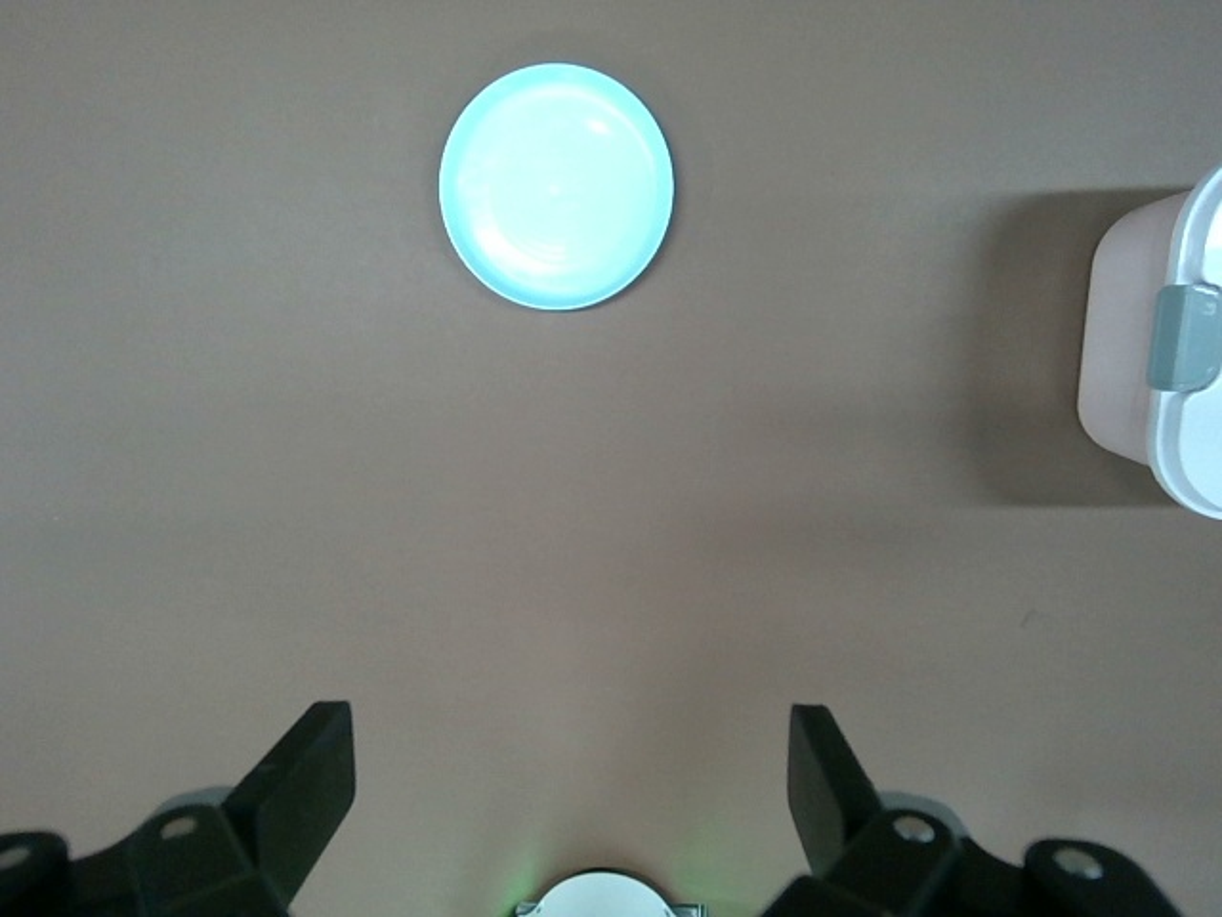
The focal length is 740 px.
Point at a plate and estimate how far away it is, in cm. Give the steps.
Location: (558, 172)
Endpoints: (556, 63), (556, 308)
Span in pixels = 308 − 63 = 245 px
Actual span ≈ 18.4 cm
Distance = focal length × actual span / span in pixels = 740 × 18.4 / 245 = 55.6 cm
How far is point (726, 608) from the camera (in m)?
0.66
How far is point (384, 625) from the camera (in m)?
0.68
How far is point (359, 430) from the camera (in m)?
0.64
